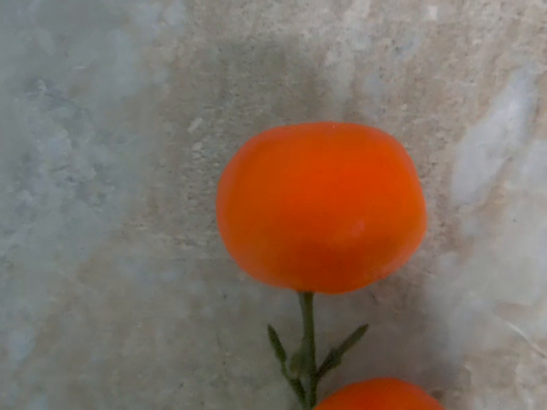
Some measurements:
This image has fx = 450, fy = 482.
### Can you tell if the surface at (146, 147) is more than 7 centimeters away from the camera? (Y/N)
Y

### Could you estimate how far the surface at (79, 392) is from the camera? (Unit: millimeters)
132

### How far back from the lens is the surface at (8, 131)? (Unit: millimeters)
141

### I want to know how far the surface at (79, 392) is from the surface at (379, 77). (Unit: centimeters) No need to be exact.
11

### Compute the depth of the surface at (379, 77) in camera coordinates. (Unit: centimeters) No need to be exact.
12

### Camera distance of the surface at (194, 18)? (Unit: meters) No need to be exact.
0.13

